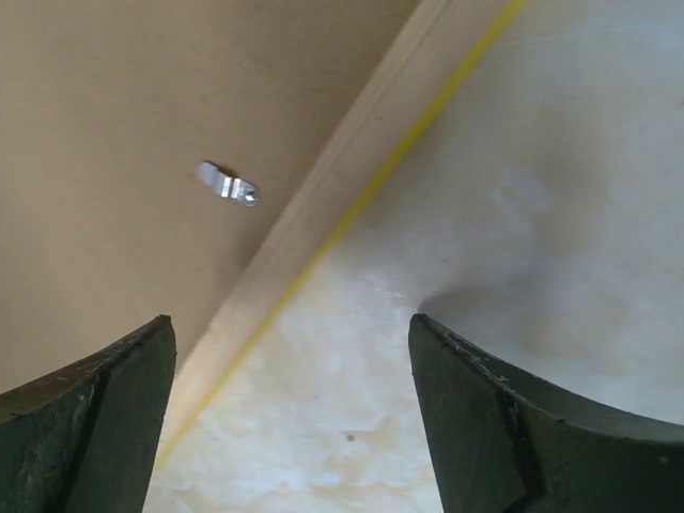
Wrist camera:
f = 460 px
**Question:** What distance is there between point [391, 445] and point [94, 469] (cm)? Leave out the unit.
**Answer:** 11.6

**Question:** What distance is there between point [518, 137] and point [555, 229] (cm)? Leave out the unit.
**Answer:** 2.5

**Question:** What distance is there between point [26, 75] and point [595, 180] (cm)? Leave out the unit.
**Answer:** 20.7

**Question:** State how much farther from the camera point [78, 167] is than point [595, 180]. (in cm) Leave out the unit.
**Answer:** 7.5

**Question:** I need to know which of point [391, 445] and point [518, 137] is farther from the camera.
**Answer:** point [391, 445]

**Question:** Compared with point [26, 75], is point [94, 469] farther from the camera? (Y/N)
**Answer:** N.

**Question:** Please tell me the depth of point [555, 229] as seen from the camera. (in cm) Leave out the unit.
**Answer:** 12.0

